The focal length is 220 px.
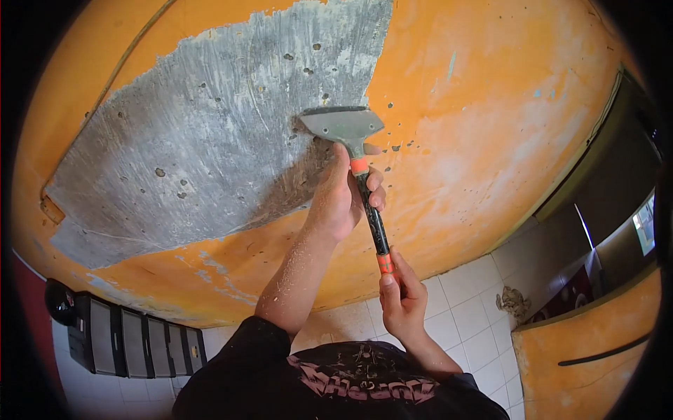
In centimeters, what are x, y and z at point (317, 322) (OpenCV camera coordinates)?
(-17.1, 74.1, 140.3)

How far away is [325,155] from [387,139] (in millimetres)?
98

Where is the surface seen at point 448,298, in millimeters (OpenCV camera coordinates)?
(843, 634, 1464)

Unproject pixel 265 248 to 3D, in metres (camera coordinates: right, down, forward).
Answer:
(-0.189, 0.074, 0.509)

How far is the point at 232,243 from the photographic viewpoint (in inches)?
17.74

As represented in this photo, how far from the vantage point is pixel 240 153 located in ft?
0.865

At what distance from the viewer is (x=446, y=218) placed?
0.664 meters

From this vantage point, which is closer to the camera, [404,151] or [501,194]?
[404,151]

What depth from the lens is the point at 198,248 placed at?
42.8cm

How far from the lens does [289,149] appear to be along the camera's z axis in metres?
0.285

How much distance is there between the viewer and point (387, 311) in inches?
11.41

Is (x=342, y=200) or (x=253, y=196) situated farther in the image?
(x=253, y=196)

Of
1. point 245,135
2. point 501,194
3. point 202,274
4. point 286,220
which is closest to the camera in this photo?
point 245,135

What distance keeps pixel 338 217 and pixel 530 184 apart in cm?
93.7

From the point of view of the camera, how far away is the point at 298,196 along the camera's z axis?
1.234ft

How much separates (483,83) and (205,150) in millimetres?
425

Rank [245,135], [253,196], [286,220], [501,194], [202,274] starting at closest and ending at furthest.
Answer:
[245,135]
[253,196]
[286,220]
[202,274]
[501,194]

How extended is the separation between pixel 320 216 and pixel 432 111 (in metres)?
0.233

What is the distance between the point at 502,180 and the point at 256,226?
73.3 centimetres

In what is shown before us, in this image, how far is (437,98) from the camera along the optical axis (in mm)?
260

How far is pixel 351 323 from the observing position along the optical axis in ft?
4.698

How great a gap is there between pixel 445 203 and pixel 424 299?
37.1 cm

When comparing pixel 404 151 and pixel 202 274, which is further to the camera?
pixel 202 274
